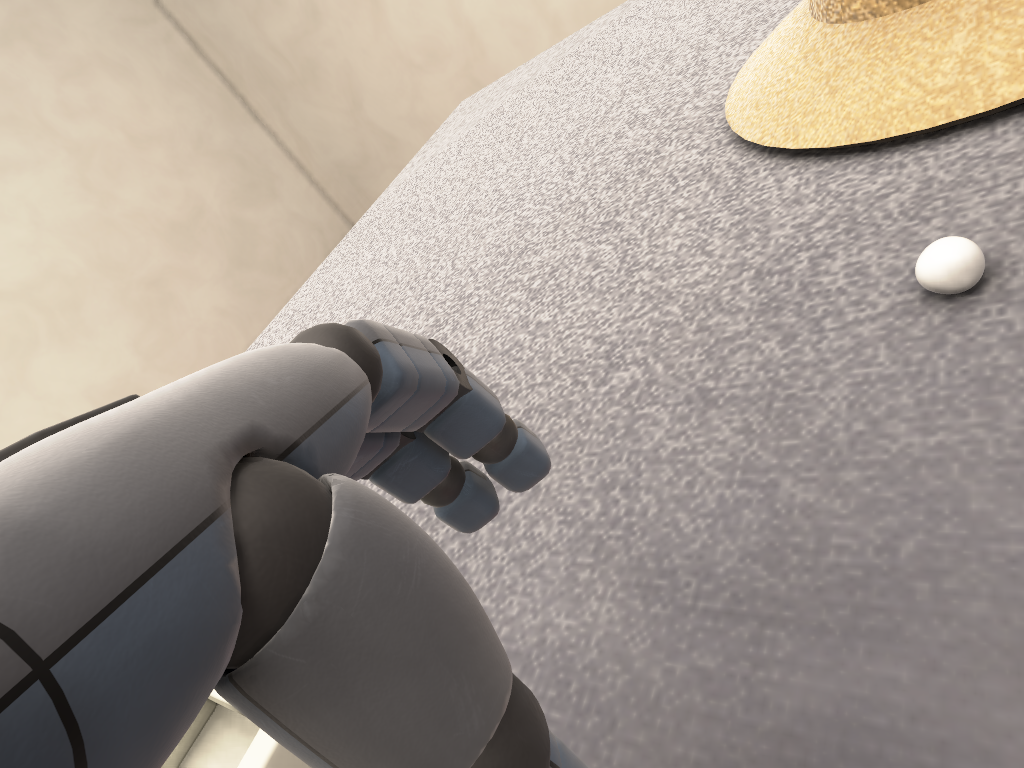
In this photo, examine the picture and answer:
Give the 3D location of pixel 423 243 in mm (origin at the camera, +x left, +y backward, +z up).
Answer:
(98, -723, 156)

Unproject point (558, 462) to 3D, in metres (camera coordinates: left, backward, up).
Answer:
(-0.023, -0.321, -0.039)

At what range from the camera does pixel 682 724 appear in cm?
19.9

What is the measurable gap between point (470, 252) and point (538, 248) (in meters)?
0.11

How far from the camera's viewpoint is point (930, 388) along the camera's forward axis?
22.9 centimetres

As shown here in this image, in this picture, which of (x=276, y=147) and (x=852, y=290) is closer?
(x=852, y=290)

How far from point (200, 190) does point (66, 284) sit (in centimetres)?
100.9

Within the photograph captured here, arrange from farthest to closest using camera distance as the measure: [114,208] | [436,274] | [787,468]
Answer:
[114,208] > [436,274] > [787,468]

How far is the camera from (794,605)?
0.20 m

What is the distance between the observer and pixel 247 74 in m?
4.21

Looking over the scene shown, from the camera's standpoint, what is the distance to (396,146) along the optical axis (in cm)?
417.6

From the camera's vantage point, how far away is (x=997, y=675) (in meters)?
0.16

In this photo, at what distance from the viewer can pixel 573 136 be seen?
673 mm

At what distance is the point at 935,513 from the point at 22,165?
14.373 ft

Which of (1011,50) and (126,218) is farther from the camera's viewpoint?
(126,218)

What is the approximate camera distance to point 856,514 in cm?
21.3

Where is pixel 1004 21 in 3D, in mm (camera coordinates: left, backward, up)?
(-234, -310, 172)

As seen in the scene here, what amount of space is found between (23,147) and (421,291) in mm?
3948

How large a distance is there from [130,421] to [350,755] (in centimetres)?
4.3

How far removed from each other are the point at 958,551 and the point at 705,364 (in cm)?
13.8

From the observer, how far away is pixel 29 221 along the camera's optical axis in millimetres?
3424

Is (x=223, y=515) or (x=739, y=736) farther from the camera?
(x=739, y=736)

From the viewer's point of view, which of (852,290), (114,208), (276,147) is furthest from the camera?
(276,147)
